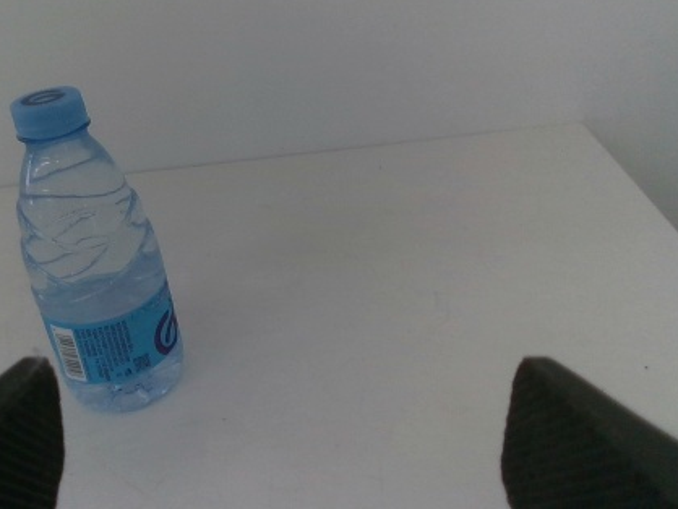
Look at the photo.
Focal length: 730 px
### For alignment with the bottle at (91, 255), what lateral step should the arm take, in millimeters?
79 mm to the left

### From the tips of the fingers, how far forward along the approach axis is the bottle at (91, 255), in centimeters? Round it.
21 cm

